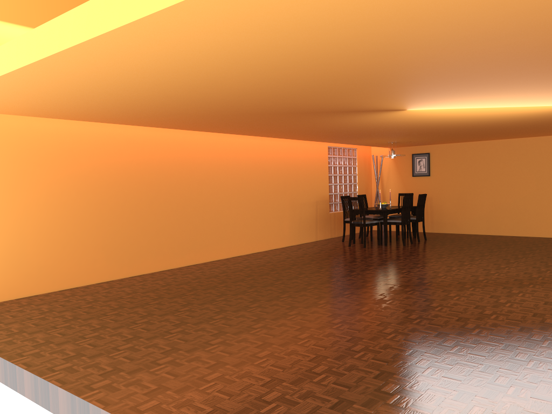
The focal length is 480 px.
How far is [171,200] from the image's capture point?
6.07 m

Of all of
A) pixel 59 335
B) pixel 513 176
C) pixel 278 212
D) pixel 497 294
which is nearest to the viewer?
pixel 59 335

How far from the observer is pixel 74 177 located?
16.7 feet

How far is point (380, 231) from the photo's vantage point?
7837mm

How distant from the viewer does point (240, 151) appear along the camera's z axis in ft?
23.1

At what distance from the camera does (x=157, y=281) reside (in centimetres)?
529

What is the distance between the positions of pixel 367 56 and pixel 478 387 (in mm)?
1800

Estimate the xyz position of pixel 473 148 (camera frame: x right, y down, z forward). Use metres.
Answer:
(3.64, -1.08, 8.81)

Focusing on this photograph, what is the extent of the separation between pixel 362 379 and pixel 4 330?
2.72m

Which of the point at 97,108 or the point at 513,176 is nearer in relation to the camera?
the point at 97,108

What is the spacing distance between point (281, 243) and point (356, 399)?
5541 millimetres

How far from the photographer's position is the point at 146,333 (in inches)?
134

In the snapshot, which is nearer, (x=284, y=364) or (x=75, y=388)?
(x=75, y=388)

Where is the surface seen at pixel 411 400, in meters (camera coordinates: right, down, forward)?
(0.64, 0.91, 2.26)

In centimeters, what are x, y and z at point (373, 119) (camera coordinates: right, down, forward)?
(108, -96, 526)

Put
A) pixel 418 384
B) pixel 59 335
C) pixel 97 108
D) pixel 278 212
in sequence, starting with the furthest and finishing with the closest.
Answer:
1. pixel 278 212
2. pixel 97 108
3. pixel 59 335
4. pixel 418 384

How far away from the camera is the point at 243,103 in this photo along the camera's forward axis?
397 centimetres

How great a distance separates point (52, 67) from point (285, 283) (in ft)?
10.3

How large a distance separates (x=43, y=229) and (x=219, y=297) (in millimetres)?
1971

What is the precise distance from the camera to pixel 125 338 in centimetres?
332

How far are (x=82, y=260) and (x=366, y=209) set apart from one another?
4.48 meters

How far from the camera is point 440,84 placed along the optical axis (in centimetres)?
340

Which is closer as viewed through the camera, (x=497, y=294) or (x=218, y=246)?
(x=497, y=294)
